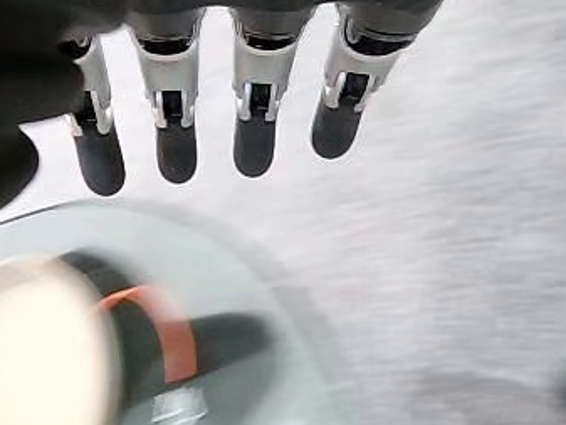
Operator: From this vantage point, how far off is the spot at pixel (368,267)? [cm]
Robot: 72.0 centimeters
Operator: Is the distance from the camera to the spot at pixel (499,73) smaller than the distance from the camera to the spot at pixel (266,155)? Reply YES or NO.
Robot: NO
Operator: For this photo, is the spot at pixel (83,168) or the spot at pixel (442,153) closer to the camera?
Robot: the spot at pixel (83,168)
Operator: If I'm looking through this camera, how far away is the spot at pixel (533,26)? [cm]
Robot: 73.7 centimeters
Operator: How far is the spot at pixel (481,165) from me, looking through this camera? [cm]
Robot: 70.5 centimeters
